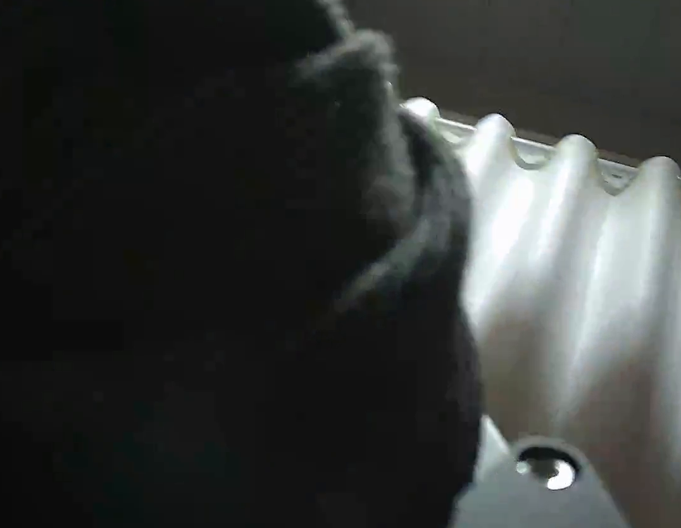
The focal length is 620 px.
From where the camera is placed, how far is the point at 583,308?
1389 mm

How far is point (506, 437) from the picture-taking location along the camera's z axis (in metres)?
1.167

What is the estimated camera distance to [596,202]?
1.631 m

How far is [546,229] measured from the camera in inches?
58.03

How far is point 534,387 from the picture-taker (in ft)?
4.010

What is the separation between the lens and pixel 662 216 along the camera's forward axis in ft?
4.885

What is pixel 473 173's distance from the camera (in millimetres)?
1610

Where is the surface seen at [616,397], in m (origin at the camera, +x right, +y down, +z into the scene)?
(0.521, 0.260, 1.189)

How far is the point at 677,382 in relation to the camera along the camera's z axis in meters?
1.233

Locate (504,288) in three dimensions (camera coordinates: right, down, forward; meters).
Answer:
(0.362, 0.060, 1.380)

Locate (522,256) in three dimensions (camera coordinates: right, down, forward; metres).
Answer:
(0.418, -0.011, 1.428)

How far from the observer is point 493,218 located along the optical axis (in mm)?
1518
